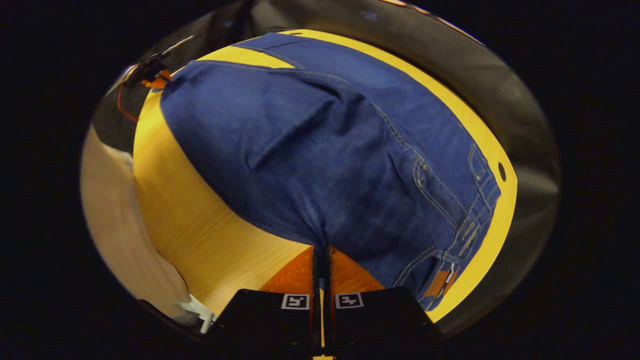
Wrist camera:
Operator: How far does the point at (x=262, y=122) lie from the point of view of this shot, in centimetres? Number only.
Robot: 16.6
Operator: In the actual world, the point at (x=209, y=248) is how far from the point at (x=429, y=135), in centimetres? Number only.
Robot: 34.0
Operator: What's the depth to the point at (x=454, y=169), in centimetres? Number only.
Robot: 18.0
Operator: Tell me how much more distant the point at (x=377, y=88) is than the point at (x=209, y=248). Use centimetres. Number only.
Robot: 6.1
